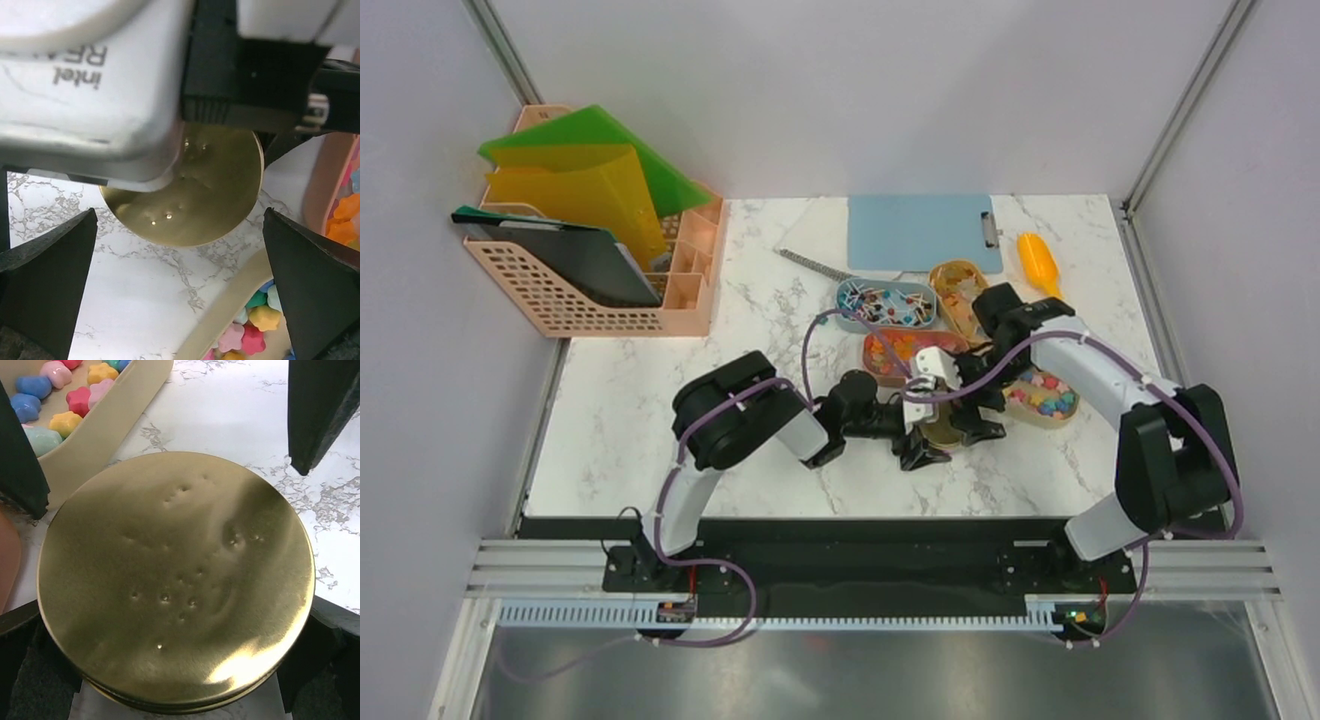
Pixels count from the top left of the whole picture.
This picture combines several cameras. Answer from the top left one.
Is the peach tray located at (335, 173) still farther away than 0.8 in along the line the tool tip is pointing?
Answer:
yep
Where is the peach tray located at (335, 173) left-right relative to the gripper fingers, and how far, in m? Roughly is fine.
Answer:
Just about 0.09 m to the right.
